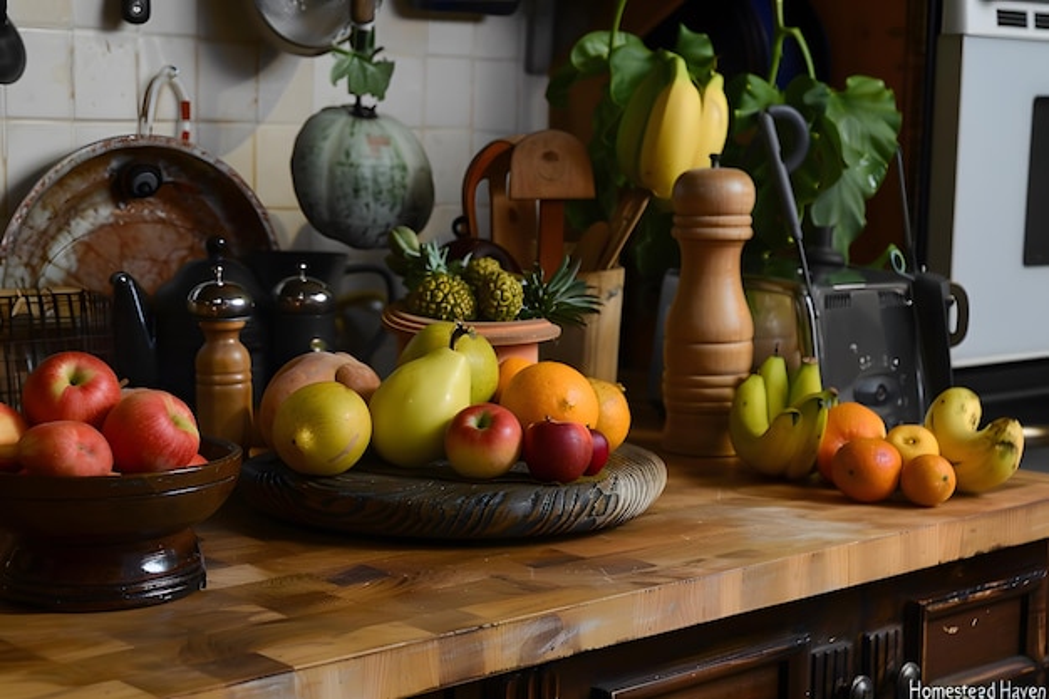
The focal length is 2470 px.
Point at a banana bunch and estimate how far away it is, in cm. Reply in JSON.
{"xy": [671, 126], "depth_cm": 267.3}
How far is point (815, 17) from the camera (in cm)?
301.9
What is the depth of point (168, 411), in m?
1.982
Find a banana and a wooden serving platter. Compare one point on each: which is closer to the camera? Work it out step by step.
Banana: at (671, 133), depth: about 267.4 cm
Wooden serving platter: at (453, 498), depth: about 213.8 cm
Depths: 213.8 < 267.4
Answer: wooden serving platter
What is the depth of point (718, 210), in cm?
251.2
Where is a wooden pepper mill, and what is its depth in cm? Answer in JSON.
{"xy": [706, 310], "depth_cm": 253.7}
